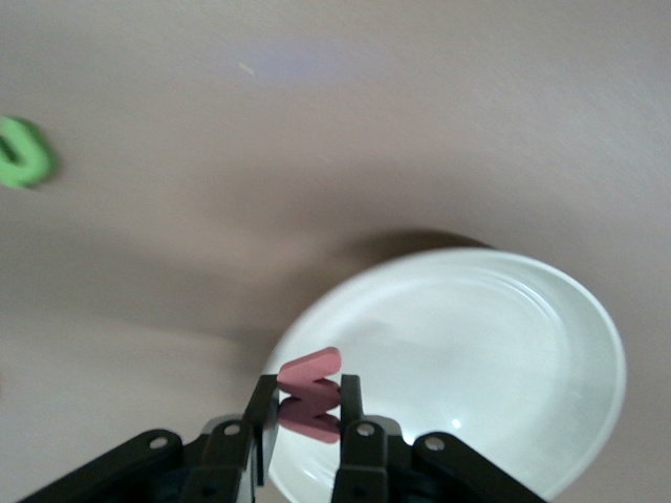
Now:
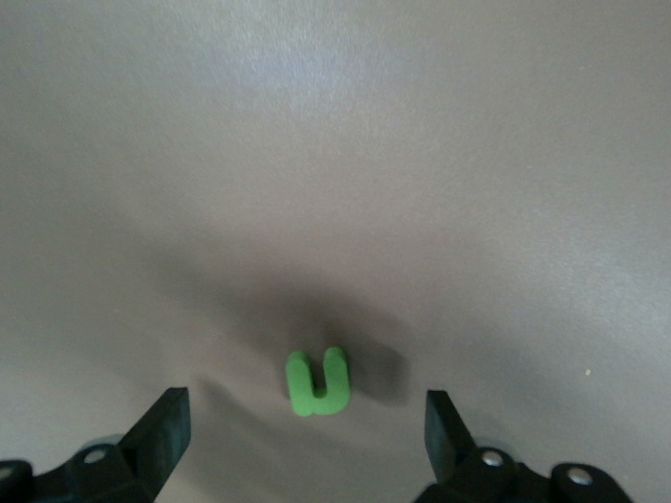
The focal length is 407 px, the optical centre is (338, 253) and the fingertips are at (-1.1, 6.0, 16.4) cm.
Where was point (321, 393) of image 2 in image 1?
[19, 162]
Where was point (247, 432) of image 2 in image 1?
out of view
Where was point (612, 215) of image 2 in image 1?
out of view
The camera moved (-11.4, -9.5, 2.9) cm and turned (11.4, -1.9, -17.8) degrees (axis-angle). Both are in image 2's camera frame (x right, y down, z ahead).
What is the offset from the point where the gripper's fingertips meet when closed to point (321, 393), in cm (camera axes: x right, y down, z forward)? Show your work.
In image 1: (19, 162)
Lens distortion: small
With the camera's turn undone = (19, 162) rotated by (-11.4, 1.9, 17.8) degrees = (81, 160)
Parallax in x = 81 - 321 = -240 px
Pixels from centre = 81 - 338 = -257 px
Depth = (focal length * move right - pixels from centre * move ahead) / parallax = (407 * (-11.4) - (-257) * 2.9) / (-240) = (-4639.8 - (-745.3)) / (-240) = -3894.5 / (-240) = 16.2 cm
Right of the camera = (x - centre x) * depth / focal length = (321 - 338) * 16.2 / 407 = -0.7 cm
Down from the camera = (y - centre y) * depth / focal length = (393 - 253) * 16.2 / 407 = 5.6 cm
Offset = (right, down, depth) - fingertips = (-0.7, 5.6, 16.2) - (-1.1, 6.0, 16.4) = (0.4, -0.4, -0.2) cm
If I closed now, would that point be between the fingertips? yes
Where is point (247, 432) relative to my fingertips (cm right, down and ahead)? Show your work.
In image 1: out of view, so can't triangulate
Depth ≈ 16.8 cm
Right of the camera = (x - centre x) * depth / focal length = (247 - 338) * 16.8 / 407 = -3.8 cm
Down from the camera = (y - centre y) * depth / focal length = (432 - 253) * 16.8 / 407 = 7.4 cm
Offset = (right, down, depth) - fingertips = (-3.8, 7.4, 16.8) - (-1.1, 6.0, 16.4) = (-2.7, 1.4, 0.4) cm
If I closed now, would that point be between the fingertips? maybe
